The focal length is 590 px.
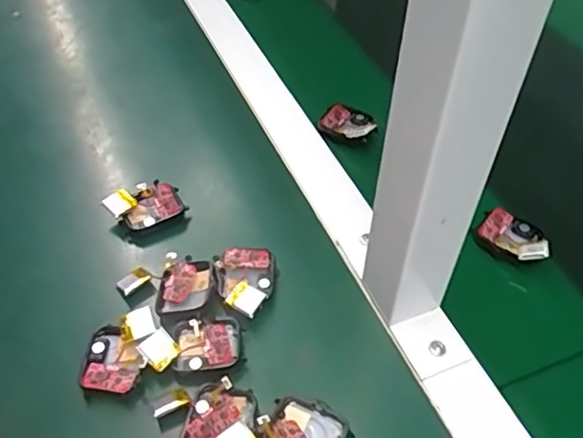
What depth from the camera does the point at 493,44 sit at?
23.0 centimetres

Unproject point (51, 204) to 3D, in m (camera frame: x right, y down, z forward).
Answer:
(-0.187, -0.011, 0.456)

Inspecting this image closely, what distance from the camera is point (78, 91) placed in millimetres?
536

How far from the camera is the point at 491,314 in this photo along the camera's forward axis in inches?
16.62

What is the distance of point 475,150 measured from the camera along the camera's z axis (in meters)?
0.279

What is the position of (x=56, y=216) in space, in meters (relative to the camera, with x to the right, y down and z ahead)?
(-0.179, -0.002, 0.447)

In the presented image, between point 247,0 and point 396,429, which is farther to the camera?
point 247,0

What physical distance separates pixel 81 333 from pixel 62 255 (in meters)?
0.074

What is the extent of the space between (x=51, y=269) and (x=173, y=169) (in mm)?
126

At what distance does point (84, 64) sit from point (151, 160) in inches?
5.97

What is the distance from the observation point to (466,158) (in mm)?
282

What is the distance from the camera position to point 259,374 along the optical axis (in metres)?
0.366

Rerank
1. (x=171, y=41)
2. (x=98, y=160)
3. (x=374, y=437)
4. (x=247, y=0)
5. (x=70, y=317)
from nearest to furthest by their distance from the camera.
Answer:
(x=374, y=437) < (x=70, y=317) < (x=98, y=160) < (x=171, y=41) < (x=247, y=0)

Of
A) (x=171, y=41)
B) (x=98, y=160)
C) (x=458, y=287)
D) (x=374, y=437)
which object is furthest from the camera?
(x=171, y=41)

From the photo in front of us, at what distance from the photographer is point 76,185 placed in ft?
1.528

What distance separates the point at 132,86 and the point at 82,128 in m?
0.066

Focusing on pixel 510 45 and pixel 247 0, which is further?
pixel 247 0

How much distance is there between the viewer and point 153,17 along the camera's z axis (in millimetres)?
579

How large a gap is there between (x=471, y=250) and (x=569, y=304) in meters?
0.074

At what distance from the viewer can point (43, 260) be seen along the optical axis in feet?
1.395

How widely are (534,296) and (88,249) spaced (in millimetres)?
323

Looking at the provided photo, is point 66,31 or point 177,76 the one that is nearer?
point 177,76

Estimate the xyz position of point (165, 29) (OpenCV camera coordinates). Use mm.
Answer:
(-121, -183, 566)
